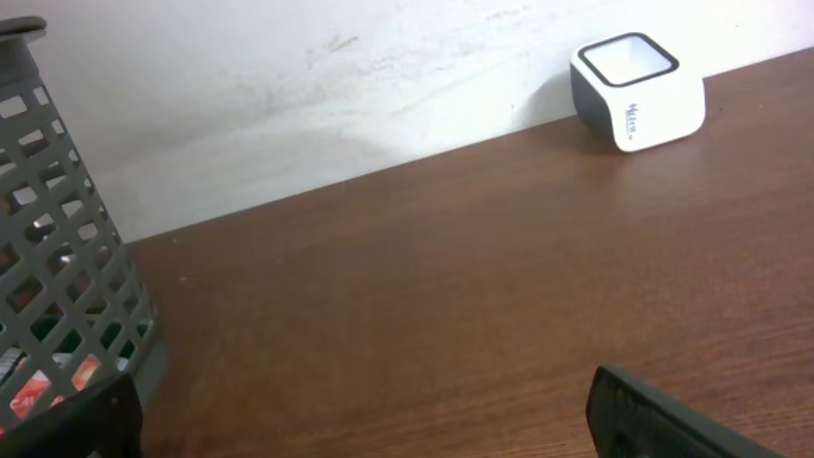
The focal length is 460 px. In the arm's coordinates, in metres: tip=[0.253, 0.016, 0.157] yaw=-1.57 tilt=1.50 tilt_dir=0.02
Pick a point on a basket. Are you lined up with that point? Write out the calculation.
Basket: at (14, 261)
Going straight down, the gripper lands: below the image
Error right in the image ≈ -0.228 m
Error up in the image ≈ 0.164 m
Image right, in the arm's axes = (cos(yaw), sin(yaw)) = (cos(-1.57), sin(-1.57)) = (0.001, -1.000)
Image up, in the arm's axes = (-sin(yaw), cos(yaw)) = (1.000, 0.001)
Move = error right * image right + error up * image up = -0.228 * (0.001, -1.000) + 0.164 * (1.000, 0.001) = (0.164, 0.228) m
Goal = tip + move = (0.253, 0.016) + (0.164, 0.228) = (0.417, 0.244) m
Length of the move = sqrt(0.164^2 + 0.228^2) = 0.281 m
Lined up (within 0.02 m)? 0.281 >= 0.02, so no
